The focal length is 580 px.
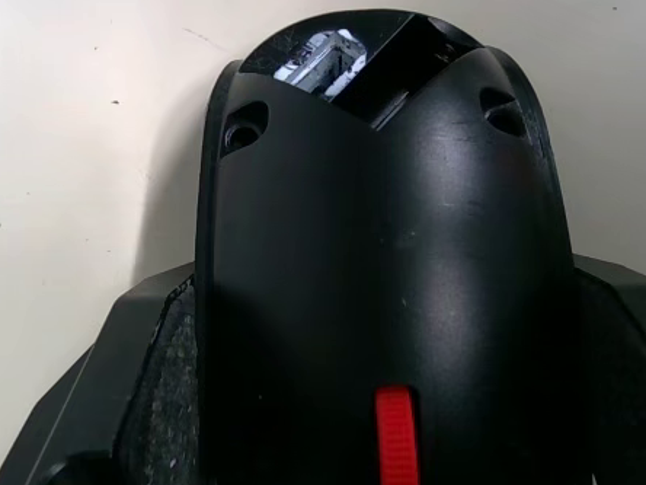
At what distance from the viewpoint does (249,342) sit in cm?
7.8

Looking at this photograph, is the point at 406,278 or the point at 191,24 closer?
the point at 406,278

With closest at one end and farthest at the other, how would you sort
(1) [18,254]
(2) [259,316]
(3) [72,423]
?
(3) [72,423] < (2) [259,316] < (1) [18,254]

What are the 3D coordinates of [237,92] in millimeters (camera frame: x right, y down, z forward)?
(-14, -25, 93)

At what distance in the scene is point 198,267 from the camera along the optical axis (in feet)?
0.28

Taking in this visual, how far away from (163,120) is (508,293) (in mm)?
82

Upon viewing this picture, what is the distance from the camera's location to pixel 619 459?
71 millimetres

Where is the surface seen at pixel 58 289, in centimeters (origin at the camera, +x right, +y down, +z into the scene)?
(-5.1, 0.9, 11.1)

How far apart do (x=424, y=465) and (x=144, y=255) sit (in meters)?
0.07

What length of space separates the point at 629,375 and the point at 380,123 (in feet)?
0.16

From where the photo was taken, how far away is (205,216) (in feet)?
0.28

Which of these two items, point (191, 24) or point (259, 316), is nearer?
point (259, 316)

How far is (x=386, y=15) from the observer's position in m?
0.10

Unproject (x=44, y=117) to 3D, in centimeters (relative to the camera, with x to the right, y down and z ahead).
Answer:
(-6.2, -2.8, 12.5)

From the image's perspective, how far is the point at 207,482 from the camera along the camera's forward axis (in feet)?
0.26

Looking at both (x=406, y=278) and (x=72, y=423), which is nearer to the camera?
(x=72, y=423)

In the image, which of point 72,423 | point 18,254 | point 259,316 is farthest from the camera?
point 18,254

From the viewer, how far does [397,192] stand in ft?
0.27

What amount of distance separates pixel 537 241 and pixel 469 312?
1.6cm

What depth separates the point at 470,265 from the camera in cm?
8.0

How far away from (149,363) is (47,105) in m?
0.09

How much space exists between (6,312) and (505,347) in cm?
9.2

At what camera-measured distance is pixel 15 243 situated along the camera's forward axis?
115 millimetres
